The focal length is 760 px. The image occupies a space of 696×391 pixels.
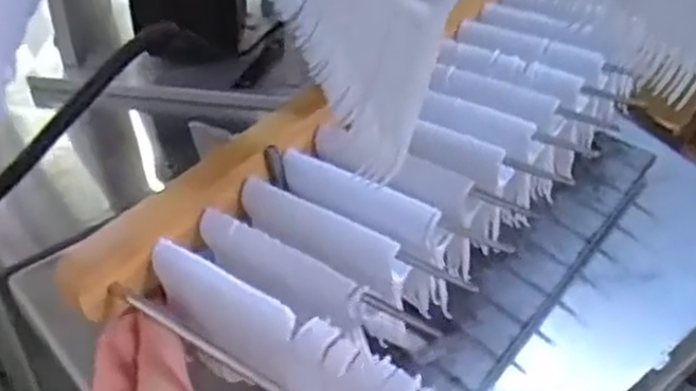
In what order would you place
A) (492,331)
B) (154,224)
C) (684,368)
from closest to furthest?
(154,224)
(492,331)
(684,368)

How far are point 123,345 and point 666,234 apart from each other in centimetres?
39.3

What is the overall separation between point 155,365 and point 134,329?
32 millimetres

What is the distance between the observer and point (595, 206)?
53.5cm

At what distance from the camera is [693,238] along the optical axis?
1.779ft

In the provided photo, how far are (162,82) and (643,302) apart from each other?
15.65 inches

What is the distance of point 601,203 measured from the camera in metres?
0.54

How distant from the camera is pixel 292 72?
0.61 m

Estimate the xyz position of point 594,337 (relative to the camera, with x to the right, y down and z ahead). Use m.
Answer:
(0.159, 0.092, 0.484)

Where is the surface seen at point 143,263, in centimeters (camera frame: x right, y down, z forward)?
(-9.1, 3.0, 33.9)

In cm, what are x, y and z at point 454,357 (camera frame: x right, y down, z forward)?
(6.3, 9.5, 44.2)

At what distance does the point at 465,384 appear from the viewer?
42.9 cm

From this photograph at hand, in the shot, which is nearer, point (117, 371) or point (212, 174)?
point (117, 371)

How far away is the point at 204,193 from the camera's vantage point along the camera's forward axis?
36.2 centimetres

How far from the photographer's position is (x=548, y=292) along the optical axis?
47.1 cm

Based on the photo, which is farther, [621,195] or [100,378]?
[621,195]

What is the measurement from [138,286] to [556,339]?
27.5 cm

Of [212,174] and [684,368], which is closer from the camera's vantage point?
[212,174]

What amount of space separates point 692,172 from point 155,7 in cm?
44.0

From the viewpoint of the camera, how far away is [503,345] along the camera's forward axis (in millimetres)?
443

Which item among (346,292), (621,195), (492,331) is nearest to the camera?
(346,292)

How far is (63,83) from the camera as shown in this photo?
0.61 meters

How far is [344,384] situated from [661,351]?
0.920 feet
